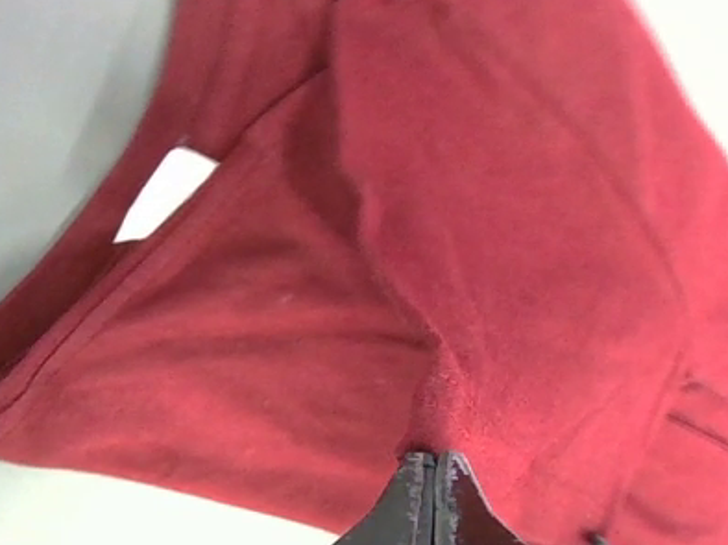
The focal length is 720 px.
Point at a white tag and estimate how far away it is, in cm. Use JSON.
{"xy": [183, 169], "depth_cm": 22.2}
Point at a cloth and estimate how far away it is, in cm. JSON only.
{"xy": [470, 235], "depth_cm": 28.4}
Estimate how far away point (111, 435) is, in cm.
24.3
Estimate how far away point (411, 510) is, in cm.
10.3
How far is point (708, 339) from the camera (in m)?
0.379
